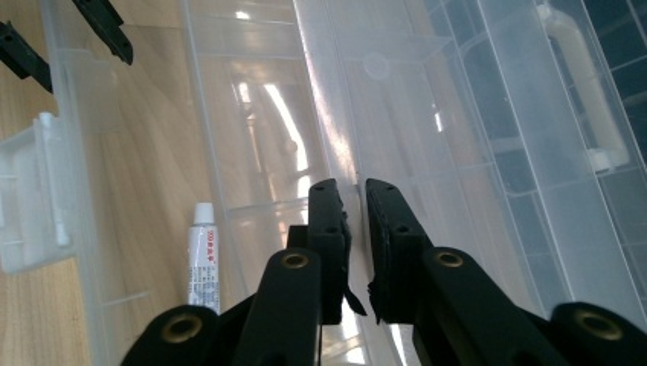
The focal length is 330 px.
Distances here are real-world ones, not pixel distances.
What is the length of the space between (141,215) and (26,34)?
0.513 feet

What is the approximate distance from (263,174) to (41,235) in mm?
144

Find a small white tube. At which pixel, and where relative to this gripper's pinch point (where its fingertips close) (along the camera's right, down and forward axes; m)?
[205,264], offset (-0.092, 0.051, 0.122)

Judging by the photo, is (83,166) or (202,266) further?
(202,266)

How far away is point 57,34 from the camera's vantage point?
6.23 inches

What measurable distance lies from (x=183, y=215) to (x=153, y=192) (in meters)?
0.028

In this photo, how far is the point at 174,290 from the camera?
24.1 cm

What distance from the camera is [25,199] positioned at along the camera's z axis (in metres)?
0.174

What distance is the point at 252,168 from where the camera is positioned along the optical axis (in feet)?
0.890

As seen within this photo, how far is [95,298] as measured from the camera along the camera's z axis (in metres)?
0.144

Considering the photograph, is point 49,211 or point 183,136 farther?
point 183,136

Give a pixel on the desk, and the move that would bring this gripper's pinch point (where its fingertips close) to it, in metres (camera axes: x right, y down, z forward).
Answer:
[31, 304], offset (-0.191, 0.069, 0.093)

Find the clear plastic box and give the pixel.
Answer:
(458, 115)

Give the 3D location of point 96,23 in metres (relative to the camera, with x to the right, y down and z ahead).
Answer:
(-0.122, -0.086, 0.177)

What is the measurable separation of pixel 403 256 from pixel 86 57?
18.5 cm

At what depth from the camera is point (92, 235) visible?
0.501 ft

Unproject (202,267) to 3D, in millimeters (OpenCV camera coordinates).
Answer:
(-85, 60, 233)

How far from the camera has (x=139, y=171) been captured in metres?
0.251

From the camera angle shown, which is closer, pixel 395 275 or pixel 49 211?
pixel 395 275

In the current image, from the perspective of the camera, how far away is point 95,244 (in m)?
0.153
